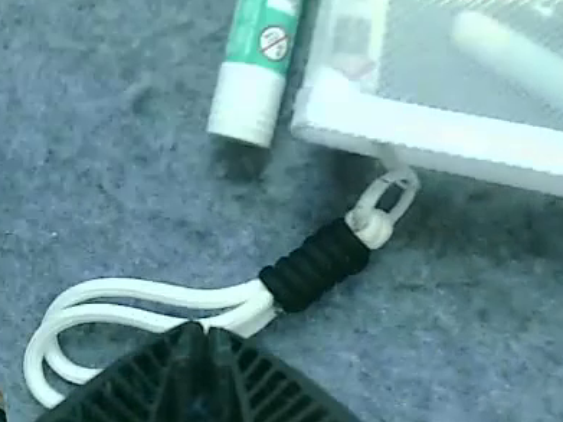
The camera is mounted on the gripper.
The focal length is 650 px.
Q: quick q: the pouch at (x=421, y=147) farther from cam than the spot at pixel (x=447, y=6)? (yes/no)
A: No.
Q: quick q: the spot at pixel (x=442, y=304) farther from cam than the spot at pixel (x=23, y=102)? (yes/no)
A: No.
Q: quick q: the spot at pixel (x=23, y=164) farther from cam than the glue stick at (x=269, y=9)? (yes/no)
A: Yes.
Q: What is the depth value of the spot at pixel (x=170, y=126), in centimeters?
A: 20.5 centimeters.
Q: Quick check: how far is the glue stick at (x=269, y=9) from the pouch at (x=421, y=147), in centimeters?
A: 6.3 centimeters.
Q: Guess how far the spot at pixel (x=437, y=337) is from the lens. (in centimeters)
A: 18.7 centimeters.
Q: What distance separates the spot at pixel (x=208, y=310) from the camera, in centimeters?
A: 19.9 centimeters.
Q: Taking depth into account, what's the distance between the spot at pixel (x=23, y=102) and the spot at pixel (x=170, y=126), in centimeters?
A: 5.3 centimeters.
